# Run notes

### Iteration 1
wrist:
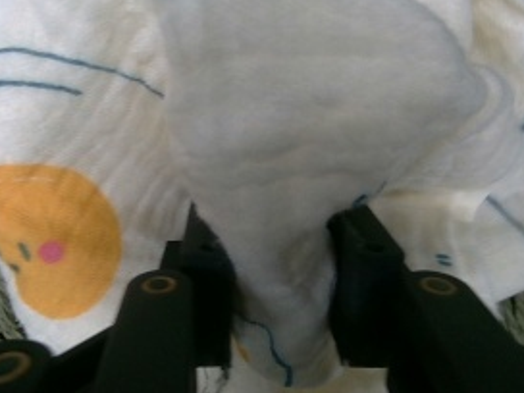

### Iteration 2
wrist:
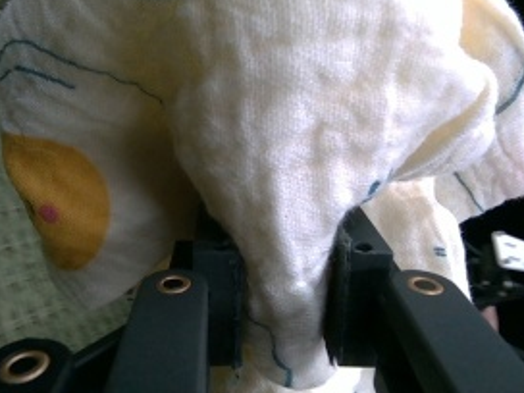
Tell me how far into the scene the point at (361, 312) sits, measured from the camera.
7.9 cm.
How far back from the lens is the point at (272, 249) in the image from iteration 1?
8.0 cm.
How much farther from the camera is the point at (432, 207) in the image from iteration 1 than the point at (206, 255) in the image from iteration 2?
2.9 cm.
